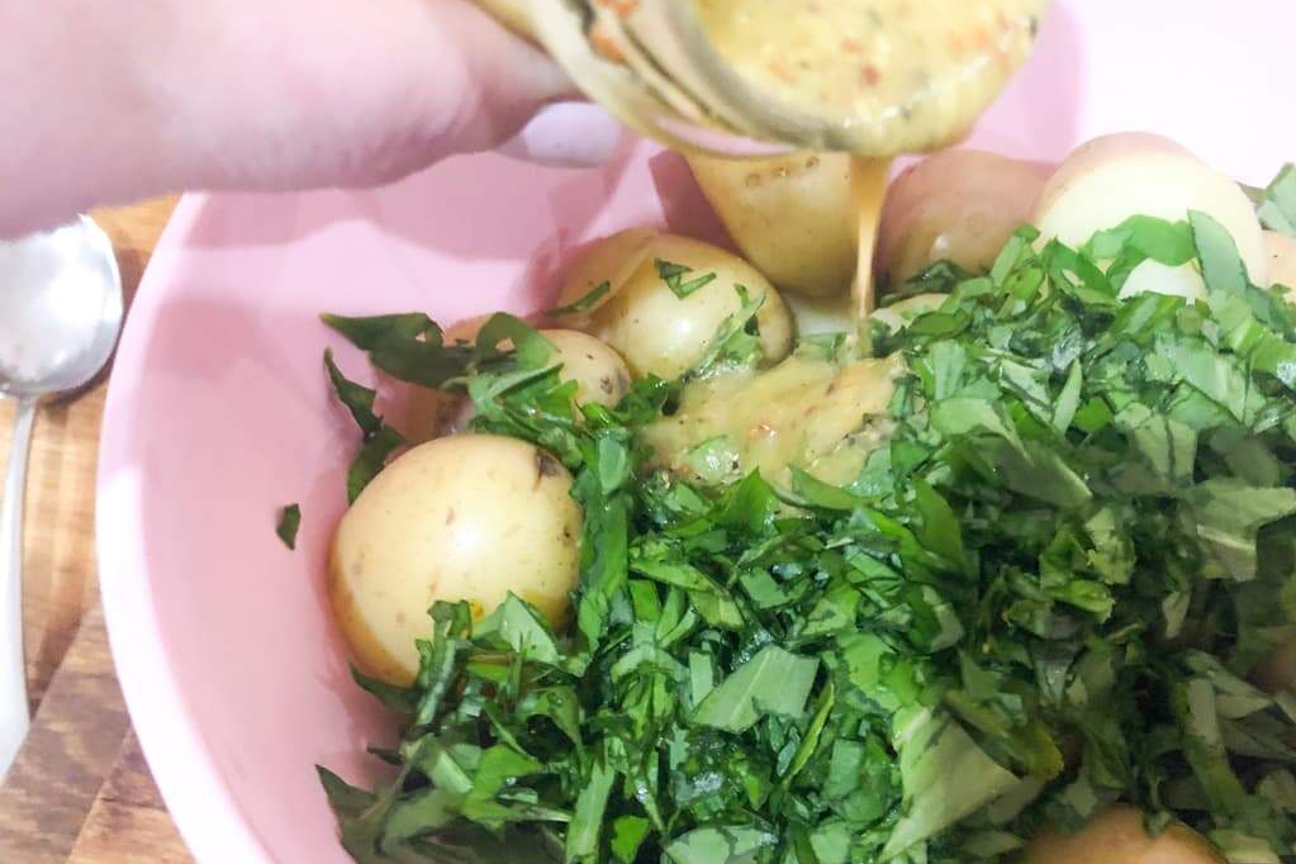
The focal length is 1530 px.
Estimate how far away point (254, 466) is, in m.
0.255
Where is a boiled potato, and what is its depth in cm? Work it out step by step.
Pixel: (451, 544)
Endpoints: (333, 613), (568, 474)
Span in pixels = √((568 − 333)² + (613 − 474)²) = 273 px
True span ≈ 4.6 cm
Depth = focal length × true span / span in pixels = 1530 × 4.6 / 273 = 25.8 cm
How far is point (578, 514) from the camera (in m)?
0.267
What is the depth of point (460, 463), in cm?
26.1
